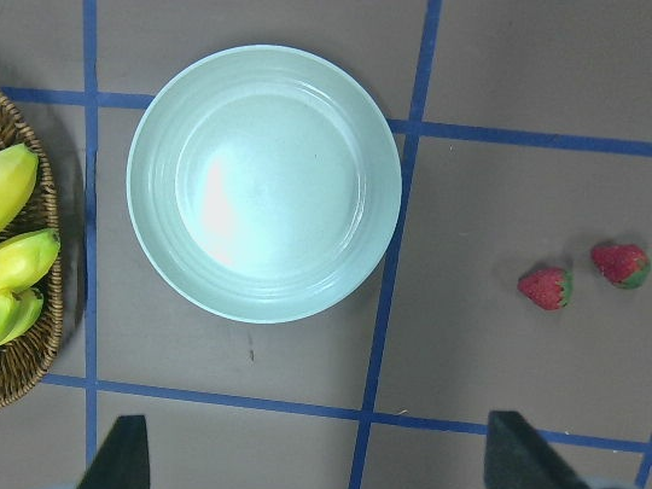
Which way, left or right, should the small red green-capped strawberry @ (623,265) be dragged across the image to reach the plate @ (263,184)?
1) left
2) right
1
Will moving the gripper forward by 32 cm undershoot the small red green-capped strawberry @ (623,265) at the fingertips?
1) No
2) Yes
1
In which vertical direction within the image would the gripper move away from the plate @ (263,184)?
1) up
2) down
2
